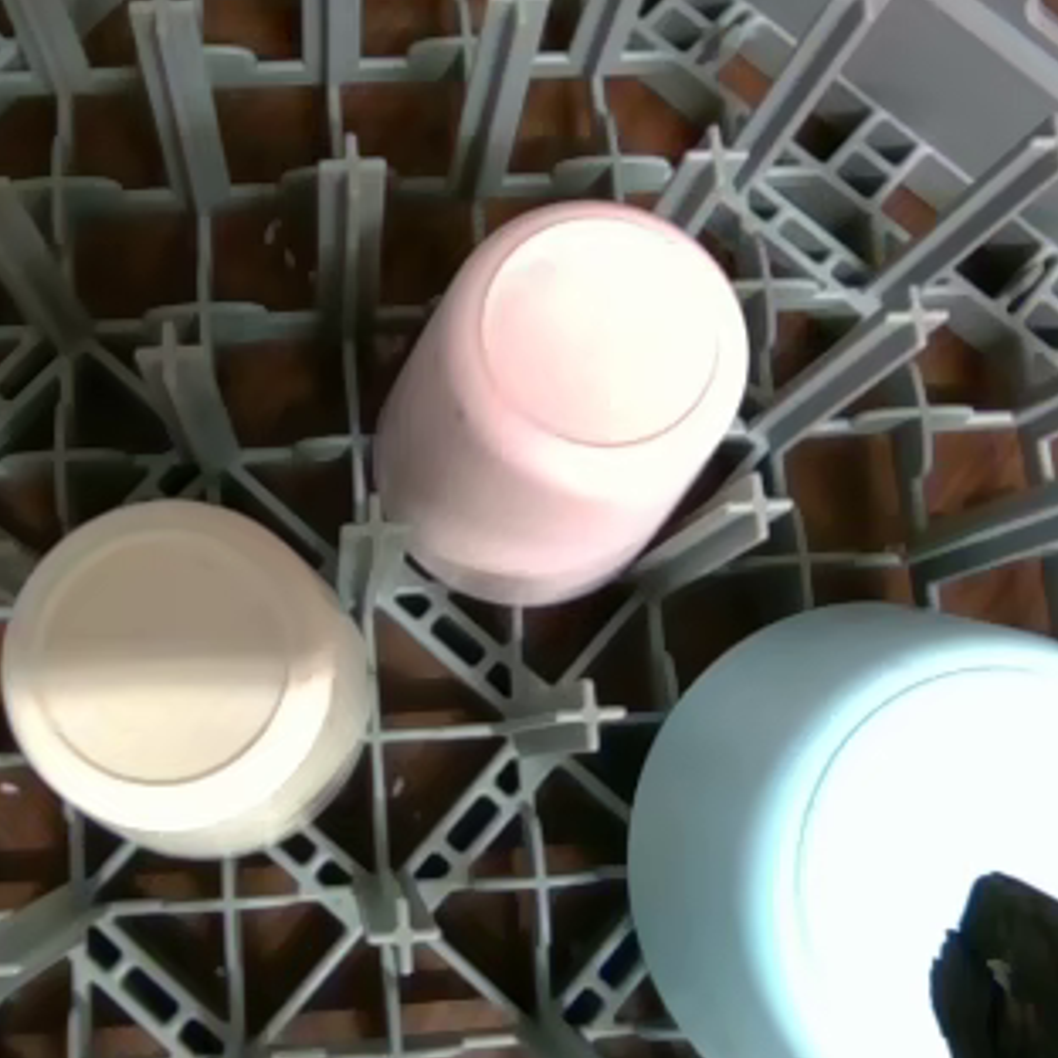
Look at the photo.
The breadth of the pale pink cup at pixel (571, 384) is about 5.8 cm.
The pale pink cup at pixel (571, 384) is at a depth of 20.2 cm.
